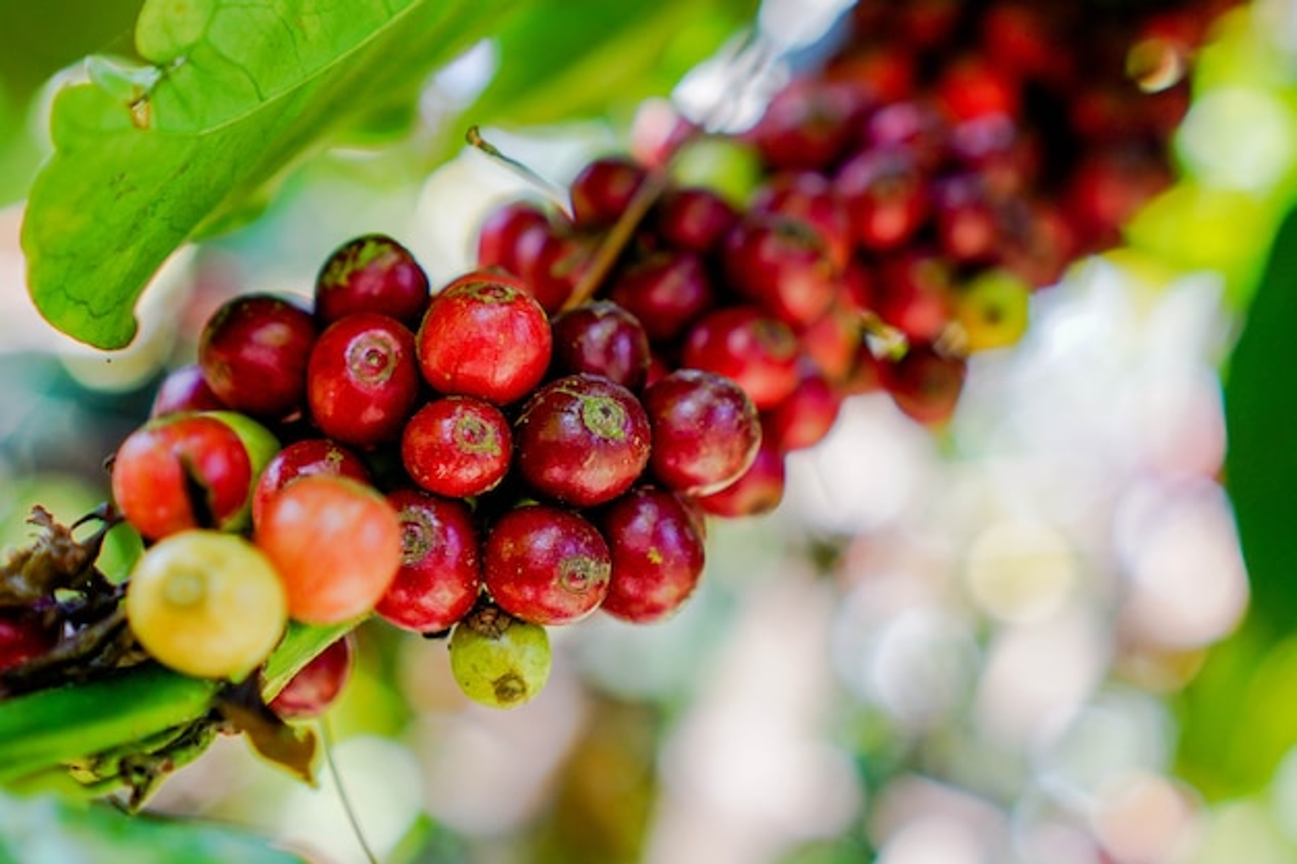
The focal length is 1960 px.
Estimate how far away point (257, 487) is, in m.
0.197
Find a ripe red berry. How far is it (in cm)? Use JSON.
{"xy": [183, 475], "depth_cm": 18.5}
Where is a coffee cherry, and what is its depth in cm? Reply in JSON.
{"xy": [206, 603], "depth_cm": 17.0}
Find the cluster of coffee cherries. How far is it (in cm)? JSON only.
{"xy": [417, 473], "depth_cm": 20.1}
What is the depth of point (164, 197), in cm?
21.1
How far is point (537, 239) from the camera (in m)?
0.266
